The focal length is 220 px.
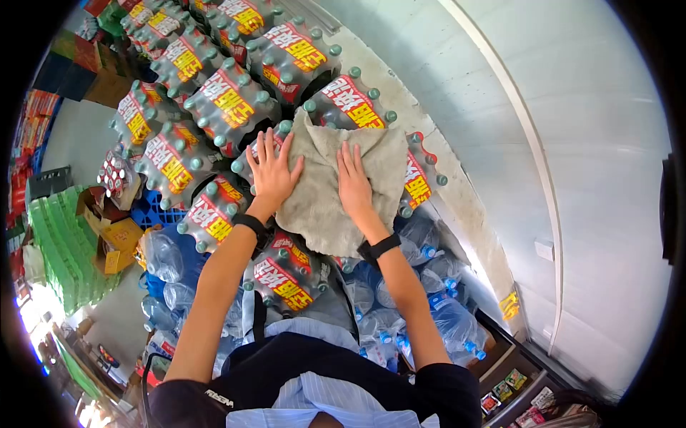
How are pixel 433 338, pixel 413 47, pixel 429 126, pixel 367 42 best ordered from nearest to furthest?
1. pixel 433 338
2. pixel 413 47
3. pixel 367 42
4. pixel 429 126

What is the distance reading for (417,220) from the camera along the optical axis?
3.447 ft

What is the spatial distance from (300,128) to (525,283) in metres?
1.358

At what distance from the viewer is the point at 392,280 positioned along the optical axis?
1.304 ft

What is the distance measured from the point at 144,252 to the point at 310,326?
2.831 feet

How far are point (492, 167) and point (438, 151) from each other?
0.697 feet

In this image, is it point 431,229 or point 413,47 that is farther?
point 431,229

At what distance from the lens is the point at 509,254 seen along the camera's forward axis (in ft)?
2.831

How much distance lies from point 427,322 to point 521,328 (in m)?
1.597

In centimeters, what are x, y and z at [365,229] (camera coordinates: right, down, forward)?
(4.6, 3.9, 43.5)

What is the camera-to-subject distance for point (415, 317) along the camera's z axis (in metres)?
0.321

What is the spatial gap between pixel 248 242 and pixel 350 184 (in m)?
0.233

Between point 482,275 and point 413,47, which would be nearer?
point 413,47

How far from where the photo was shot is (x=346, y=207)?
0.454 meters

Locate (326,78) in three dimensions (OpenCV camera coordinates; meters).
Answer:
(-0.042, -0.352, 0.512)

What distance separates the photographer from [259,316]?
1.438 ft

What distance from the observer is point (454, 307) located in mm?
1095

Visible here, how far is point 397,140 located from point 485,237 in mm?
695

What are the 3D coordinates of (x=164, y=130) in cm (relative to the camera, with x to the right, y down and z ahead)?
(-42.2, -19.0, 36.8)

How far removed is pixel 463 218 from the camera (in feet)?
2.611

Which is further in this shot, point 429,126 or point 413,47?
point 429,126

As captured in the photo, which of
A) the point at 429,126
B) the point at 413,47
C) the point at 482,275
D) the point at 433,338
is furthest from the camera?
the point at 482,275

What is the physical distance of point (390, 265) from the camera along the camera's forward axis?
0.410 m
